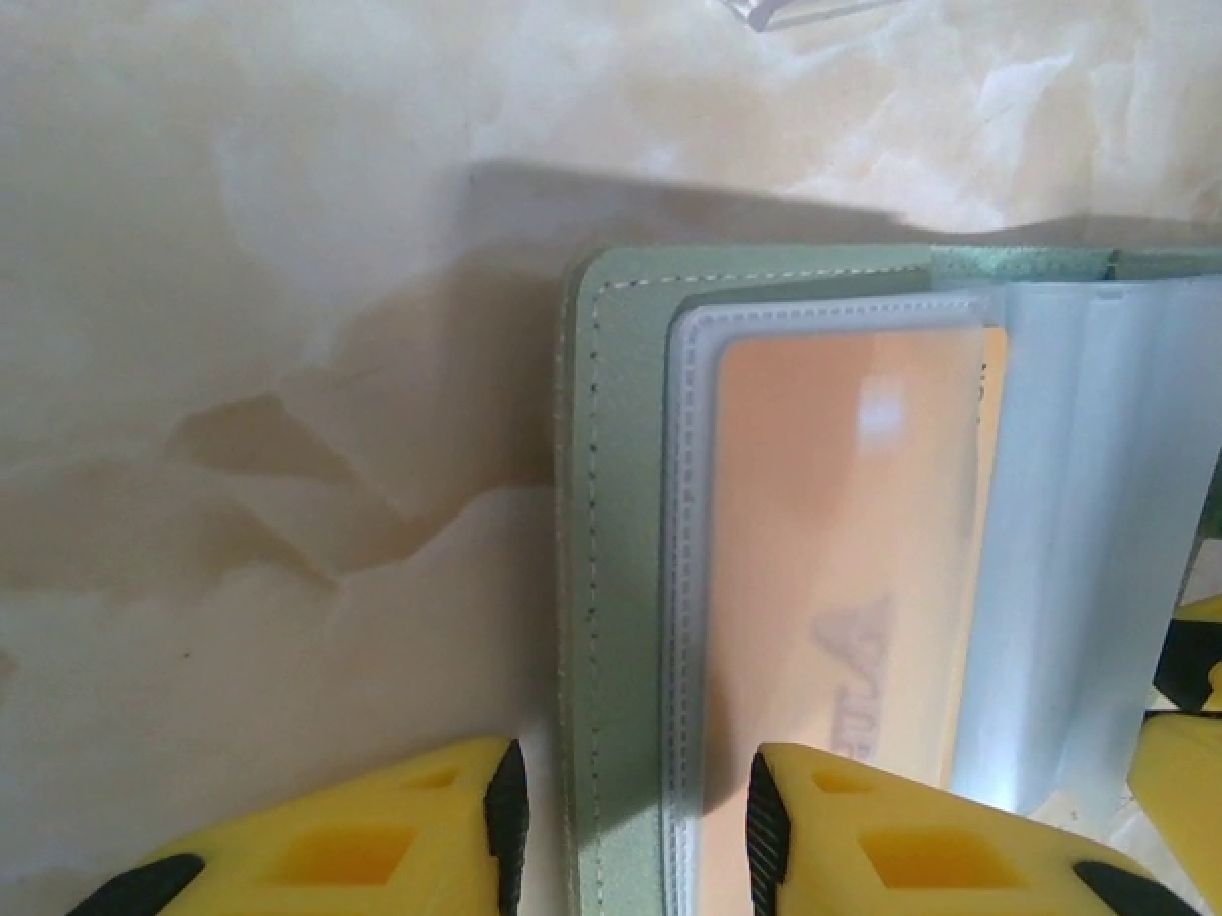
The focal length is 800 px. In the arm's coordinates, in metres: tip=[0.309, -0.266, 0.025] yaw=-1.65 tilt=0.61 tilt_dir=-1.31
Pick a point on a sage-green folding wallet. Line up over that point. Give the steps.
Sage-green folding wallet: pixel (1027, 407)
Spot straight below the gripper: (637, 778)
Error right in the picture ≈ 0.073 m
Error up in the picture ≈ 0.038 m
Picture right, in the arm's axes = (cos(yaw), sin(yaw)) = (cos(-1.65), sin(-1.65)) = (-0.079, -0.997)
Picture up, in the arm's axes = (-sin(yaw), cos(yaw)) = (0.997, -0.079)
Move = error right * picture right + error up * picture up = 0.073 * (-0.079, -0.997) + 0.038 * (0.997, -0.079) = (0.032, -0.076) m
New position = tip + move = (0.309, -0.266) + (0.032, -0.076) = (0.341, -0.342) m
Length of the move = sqrt(0.032^2 + (-0.076)^2) = 0.082 m
Already lined up (within 0.02 m)? 0.082 >= 0.02, so no
